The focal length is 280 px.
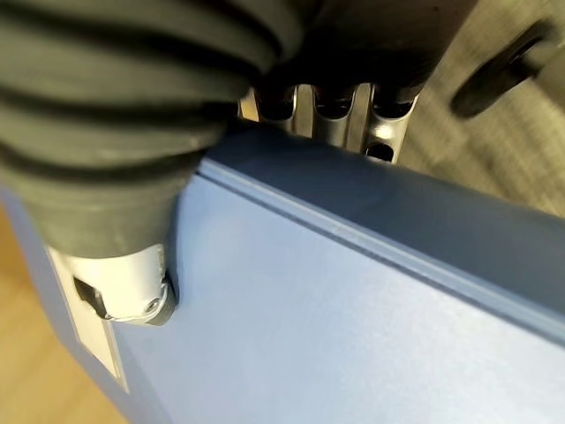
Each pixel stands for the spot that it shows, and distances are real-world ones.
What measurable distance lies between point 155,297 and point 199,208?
34 millimetres

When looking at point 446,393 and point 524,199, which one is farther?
point 524,199

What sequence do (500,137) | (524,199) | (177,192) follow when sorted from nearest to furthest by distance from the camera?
1. (177,192)
2. (500,137)
3. (524,199)

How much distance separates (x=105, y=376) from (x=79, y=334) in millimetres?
41

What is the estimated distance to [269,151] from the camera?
75 millimetres

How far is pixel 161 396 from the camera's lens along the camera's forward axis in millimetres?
136

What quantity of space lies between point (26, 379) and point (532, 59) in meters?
0.989

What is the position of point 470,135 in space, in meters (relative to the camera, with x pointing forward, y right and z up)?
(0.590, 0.426, 0.190)

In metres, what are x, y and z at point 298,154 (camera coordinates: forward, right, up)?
(0.075, 0.008, 0.019)

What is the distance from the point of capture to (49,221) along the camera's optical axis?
0.070 meters

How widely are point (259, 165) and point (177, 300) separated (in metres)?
0.058

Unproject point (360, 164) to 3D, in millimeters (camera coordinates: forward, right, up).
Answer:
(74, 24, 16)

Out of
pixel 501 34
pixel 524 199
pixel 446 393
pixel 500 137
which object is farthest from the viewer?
pixel 524 199

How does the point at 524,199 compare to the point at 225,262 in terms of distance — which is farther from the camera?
the point at 524,199

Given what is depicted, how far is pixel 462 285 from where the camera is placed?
44mm

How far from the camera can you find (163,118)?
0.193ft

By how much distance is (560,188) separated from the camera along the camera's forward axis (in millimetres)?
612

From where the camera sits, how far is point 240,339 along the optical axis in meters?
0.080

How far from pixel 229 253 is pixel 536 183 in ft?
2.710

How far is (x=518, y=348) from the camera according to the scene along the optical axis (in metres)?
0.039

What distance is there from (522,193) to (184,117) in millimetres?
837

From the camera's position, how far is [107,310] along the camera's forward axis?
88 mm

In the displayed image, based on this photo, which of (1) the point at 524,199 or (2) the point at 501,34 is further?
(1) the point at 524,199
